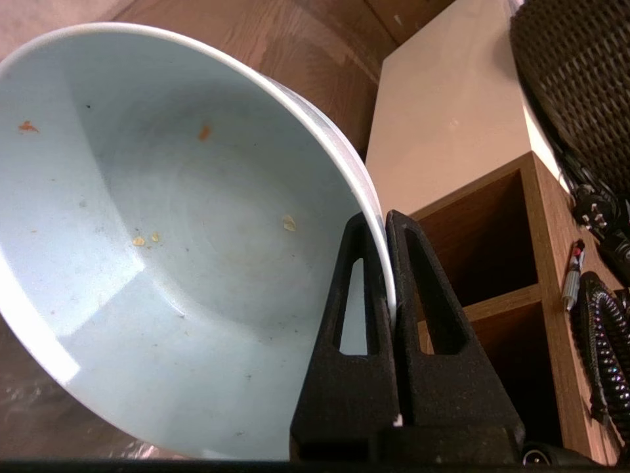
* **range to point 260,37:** 41.9 inches
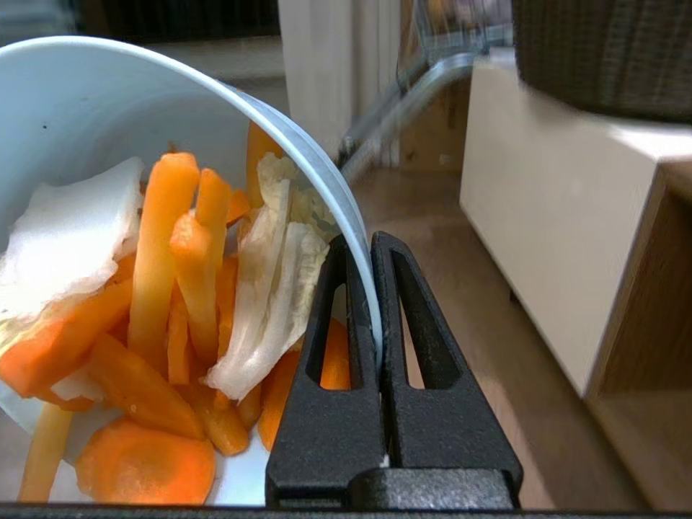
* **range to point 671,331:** 20.0 inches
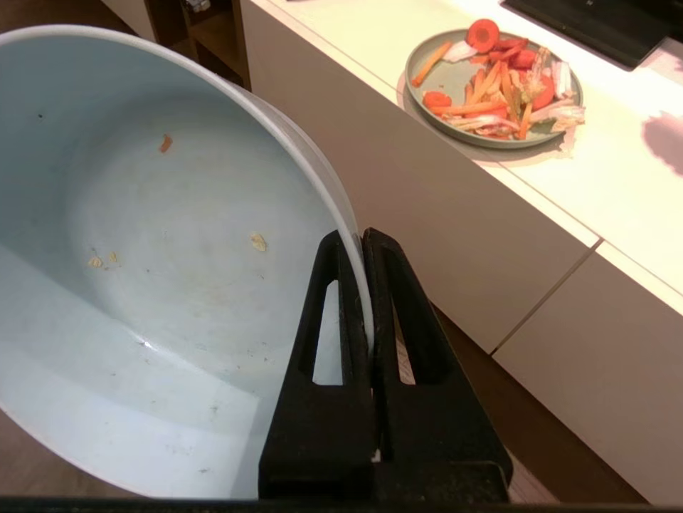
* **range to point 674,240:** 17.7 inches
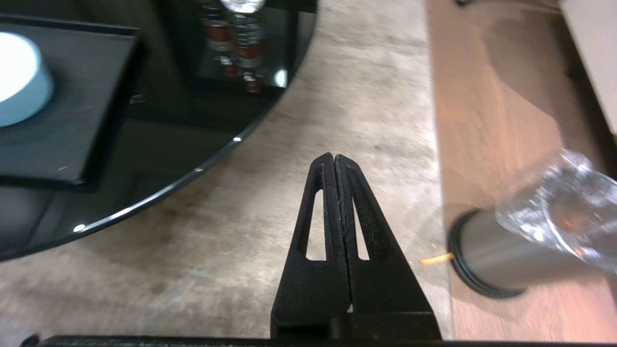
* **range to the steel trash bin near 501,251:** 25.9 inches
